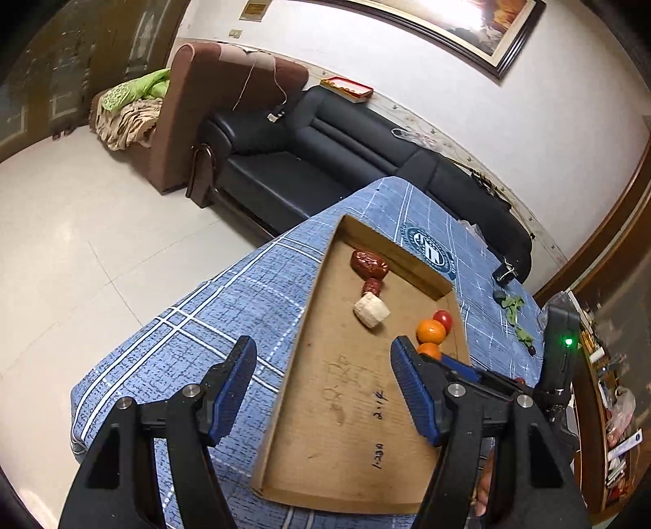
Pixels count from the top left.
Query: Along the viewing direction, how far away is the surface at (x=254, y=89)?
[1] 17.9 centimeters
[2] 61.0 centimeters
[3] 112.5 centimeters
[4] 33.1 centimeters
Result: 3
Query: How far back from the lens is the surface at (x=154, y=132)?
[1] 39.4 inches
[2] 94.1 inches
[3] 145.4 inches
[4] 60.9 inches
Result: 1
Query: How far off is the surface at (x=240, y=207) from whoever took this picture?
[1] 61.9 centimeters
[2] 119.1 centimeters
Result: 2
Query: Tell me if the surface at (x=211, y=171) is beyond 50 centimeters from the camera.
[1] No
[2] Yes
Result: 2
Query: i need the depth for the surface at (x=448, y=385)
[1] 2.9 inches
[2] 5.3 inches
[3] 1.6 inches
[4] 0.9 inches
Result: 1
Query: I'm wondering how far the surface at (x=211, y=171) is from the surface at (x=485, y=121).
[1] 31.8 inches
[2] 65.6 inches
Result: 2
